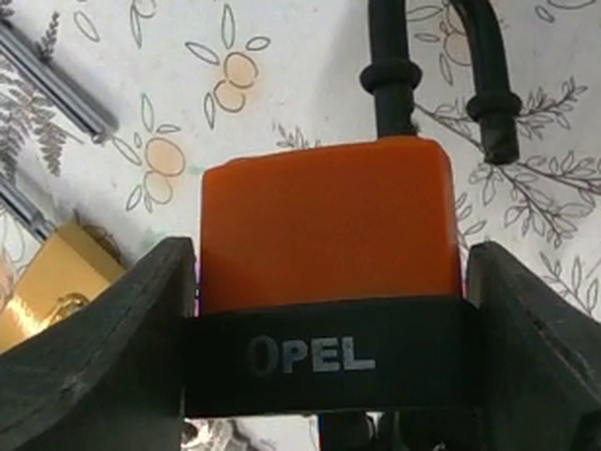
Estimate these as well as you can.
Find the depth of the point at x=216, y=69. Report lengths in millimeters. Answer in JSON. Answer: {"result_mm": 214}
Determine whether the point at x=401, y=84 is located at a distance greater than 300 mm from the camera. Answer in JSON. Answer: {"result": false}
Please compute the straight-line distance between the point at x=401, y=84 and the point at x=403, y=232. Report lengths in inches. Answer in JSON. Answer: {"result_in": 1.1}
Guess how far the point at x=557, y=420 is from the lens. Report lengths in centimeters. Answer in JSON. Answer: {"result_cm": 9.3}
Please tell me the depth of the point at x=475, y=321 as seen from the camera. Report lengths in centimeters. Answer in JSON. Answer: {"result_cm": 12.6}
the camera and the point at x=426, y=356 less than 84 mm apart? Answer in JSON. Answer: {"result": false}
